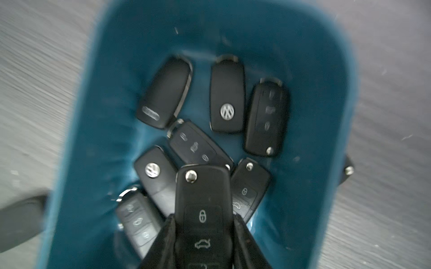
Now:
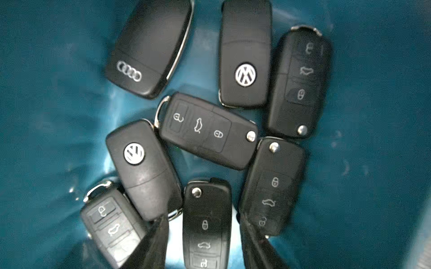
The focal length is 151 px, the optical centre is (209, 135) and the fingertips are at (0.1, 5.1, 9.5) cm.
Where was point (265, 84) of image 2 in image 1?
[242, 118]
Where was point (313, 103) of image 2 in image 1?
[277, 131]
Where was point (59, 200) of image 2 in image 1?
[100, 201]
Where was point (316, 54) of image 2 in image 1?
[276, 99]
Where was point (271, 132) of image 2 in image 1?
[248, 151]
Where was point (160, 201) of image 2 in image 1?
[170, 203]
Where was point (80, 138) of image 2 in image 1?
[116, 157]
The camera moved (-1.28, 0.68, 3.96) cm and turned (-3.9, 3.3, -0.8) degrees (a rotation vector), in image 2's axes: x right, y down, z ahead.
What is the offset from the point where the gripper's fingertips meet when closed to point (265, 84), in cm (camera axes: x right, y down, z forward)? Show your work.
Match in image 1: (242, 118)
Lens distortion: small
Corrected for the turn = (242, 118) rotated by (3.9, -3.3, 0.8) degrees = (234, 108)
Parallax in x = 234 − 265 = -31 px
Pixels from centre = 234 − 209 = 25 px
Depth = (focal length × move right − pixels from centre × move ahead) ÷ parallax = (151 × (-1.28) − 25 × 3.96) ÷ (-31) = (-193.28 − 99) ÷ (-31) = -292.28 ÷ (-31) = 9.4 cm
Right of the camera ≈ 3.5 cm
Down from the camera ≈ -3.0 cm
From the fingertips = (right, down, depth) − fingertips = (3.5, -3.0, 9.4) − (0.1, 5.1, 9.5) = (3.4, -8.1, -0.1) cm
Between the fingers? no
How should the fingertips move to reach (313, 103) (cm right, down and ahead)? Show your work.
Match in image 1: (277, 131)
Lens distortion: small
Corrected for the turn = (277, 131) rotated by (3.9, -3.3, 0.8) degrees = (267, 122)
Parallax in x = 267 − 313 = -46 px
Pixels from centre = 267 − 209 = 58 px
Depth = (focal length × move right − pixels from centre × move ahead) ÷ parallax = (151 × (-1.28) − 58 × 3.96) ÷ (-46) = (-193.28 − 229.68) ÷ (-46) = -422.96 ÷ (-46) = 9.2 cm
Right of the camera ≈ 6.4 cm
Down from the camera ≈ -1.8 cm
From the fingertips = (right, down, depth) − fingertips = (6.4, -1.8, 9.2) − (0.1, 5.1, 9.5) = (6.3, -6.9, -0.3) cm
Between the fingers? no
